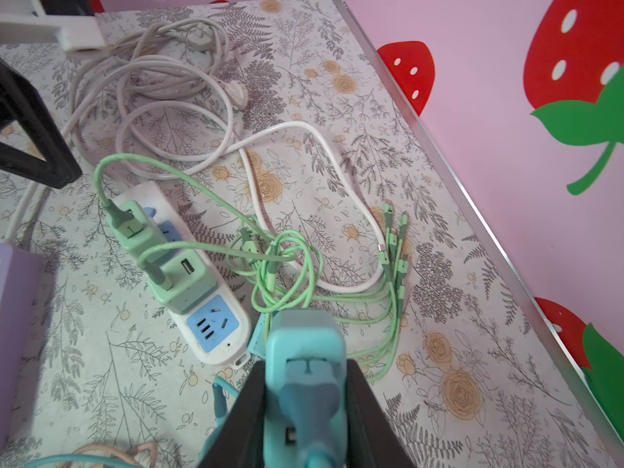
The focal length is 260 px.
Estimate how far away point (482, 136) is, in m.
0.339
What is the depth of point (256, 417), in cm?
7.1
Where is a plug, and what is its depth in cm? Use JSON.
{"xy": [191, 277], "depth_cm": 20.1}
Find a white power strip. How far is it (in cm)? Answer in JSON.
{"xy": [230, 353], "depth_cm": 22.5}
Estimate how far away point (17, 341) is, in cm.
22.5
